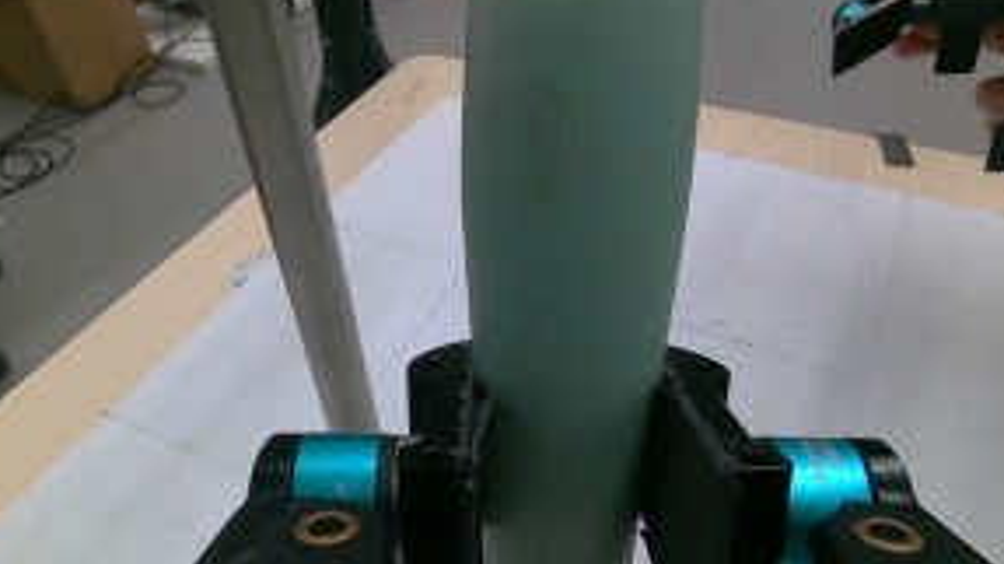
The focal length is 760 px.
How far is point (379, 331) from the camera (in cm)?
47.1
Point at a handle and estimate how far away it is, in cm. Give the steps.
Pixel: (578, 320)
Endpoints: (471, 328), (667, 336)
Size in pixels = √((667 - 471)² + (336 - 328)²) = 196 px
True size ≈ 2.3 cm
Distance from the camera = focal length × true size / size in pixels = 760 × 2.3 / 196 = 8.9 cm
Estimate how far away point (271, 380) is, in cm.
44.5
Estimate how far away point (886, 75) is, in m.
1.897
